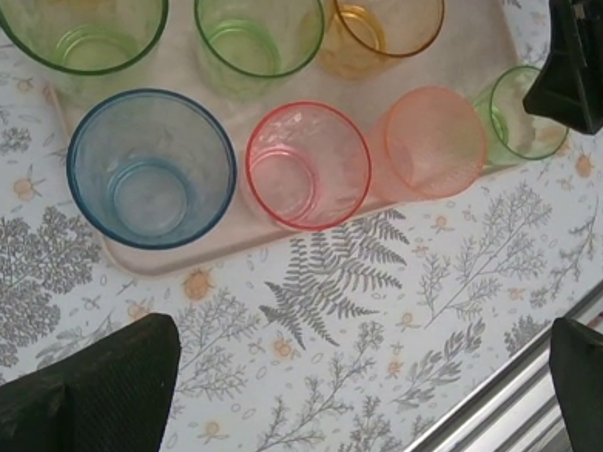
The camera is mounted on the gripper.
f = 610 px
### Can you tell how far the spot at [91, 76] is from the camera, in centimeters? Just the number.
32

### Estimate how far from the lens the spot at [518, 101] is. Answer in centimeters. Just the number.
48

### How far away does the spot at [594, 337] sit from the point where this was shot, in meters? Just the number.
0.12

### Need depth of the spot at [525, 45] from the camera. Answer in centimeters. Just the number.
55

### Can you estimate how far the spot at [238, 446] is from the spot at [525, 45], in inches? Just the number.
17

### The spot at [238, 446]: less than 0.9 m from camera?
Yes.

